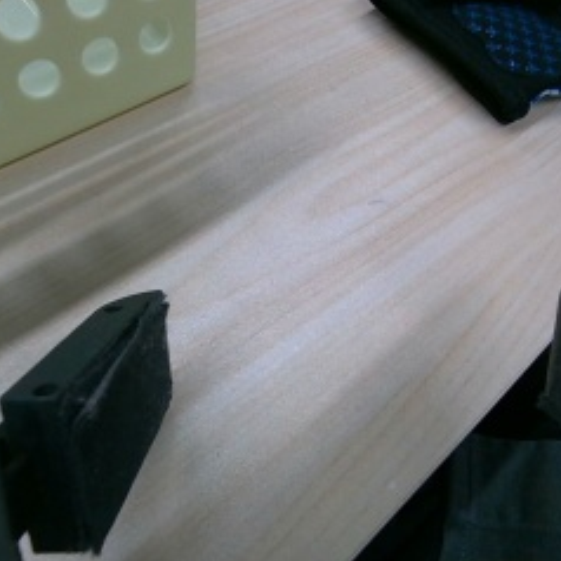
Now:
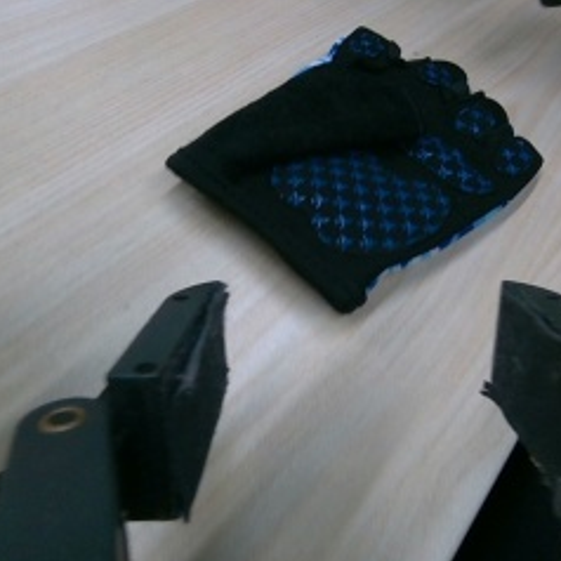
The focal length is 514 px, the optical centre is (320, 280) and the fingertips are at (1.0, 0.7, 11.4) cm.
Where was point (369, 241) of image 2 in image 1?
[533, 67]
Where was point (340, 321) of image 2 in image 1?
[502, 128]
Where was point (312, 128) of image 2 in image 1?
out of view
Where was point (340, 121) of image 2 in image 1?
out of view
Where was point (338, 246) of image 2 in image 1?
[507, 67]
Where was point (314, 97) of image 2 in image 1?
out of view
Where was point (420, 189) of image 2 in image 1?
out of view
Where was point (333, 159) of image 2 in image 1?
[502, 6]
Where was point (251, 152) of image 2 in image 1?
out of view
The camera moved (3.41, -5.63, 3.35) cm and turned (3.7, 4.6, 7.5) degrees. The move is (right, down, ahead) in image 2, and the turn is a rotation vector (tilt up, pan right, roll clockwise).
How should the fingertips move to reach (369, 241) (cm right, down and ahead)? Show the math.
Match in image 1: (533, 67)
Lens distortion: small
Corrected for the turn = (533, 67) rotated by (-3.7, -4.6, -7.5) degrees = (456, 88)
Disparity in y = 88 - 241 = -153 px
Pixels from centre = 88 - 280 = -192 px
Depth = (focal length × move down - pixels from centre × move ahead) / disparity = (514 × (-5.63) - (-192) × 3.35) / (-153) = (-2893.82 - (-643.2)) / (-153) = -2250.62 / (-153) = 14.7 cm
Right of the camera = (x - centre x) × depth / focal length = (369 - 320) × 14.7 / 514 = 1.4 cm
Down from the camera = (y - centre y) × depth / focal length = (241 - 280) × 14.7 / 514 = -1.1 cm
Offset = (right, down, depth) - fingertips = (1.4, -1.1, 14.7) - (1.0, 0.7, 11.4) = (0.4, -1.8, 3.3) cm
Between the fingers? no
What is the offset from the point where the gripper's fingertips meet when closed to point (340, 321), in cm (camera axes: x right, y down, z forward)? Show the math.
Match in image 1: (502, 128)
Lens distortion: small
Corrected for the turn = (502, 128) rotated by (-3.7, -4.6, -7.5) degrees = (436, 148)
Disparity in y = 148 - 321 = -173 px
Pixels from centre = 148 - 280 = -132 px
Depth = (focal length × move down - pixels from centre × move ahead) / disparity = (514 × (-5.63) - (-132) × 3.35) / (-173) = (-2893.82 - (-442.2)) / (-173) = -2451.62 / (-173) = 14.2 cm
Right of the camera = (x - centre x) × depth / focal length = (340 - 320) × 14.2 / 514 = 0.6 cm
Down from the camera = (y - centre y) × depth / focal length = (321 - 280) × 14.2 / 514 = 1.1 cm
Offset = (right, down, depth) - fingertips = (0.6, 1.1, 14.2) - (1.0, 0.7, 11.4) = (-0.4, 0.4, 2.8) cm
Between the fingers? no
